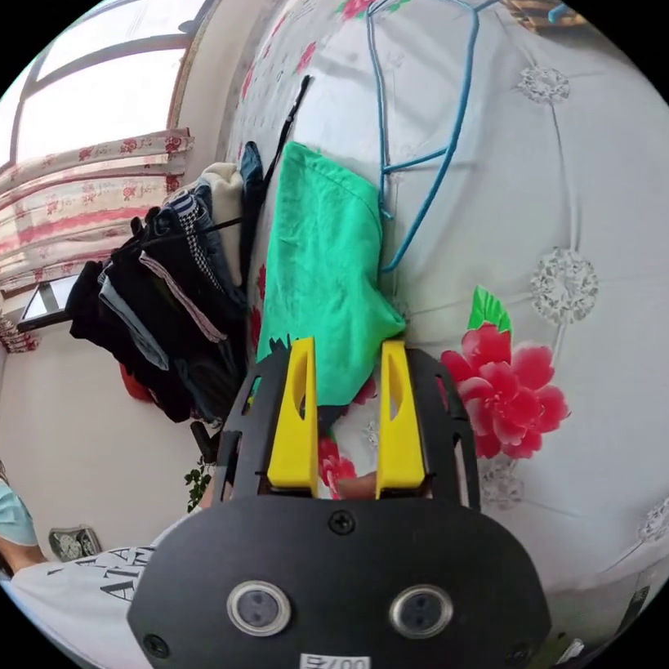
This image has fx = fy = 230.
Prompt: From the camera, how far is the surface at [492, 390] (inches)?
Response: 4.0 in

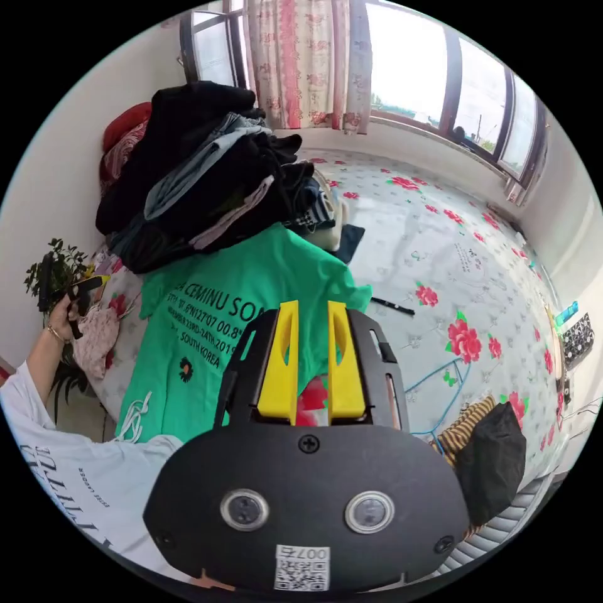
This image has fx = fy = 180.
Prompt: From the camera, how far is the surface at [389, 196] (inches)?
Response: 28.3 in

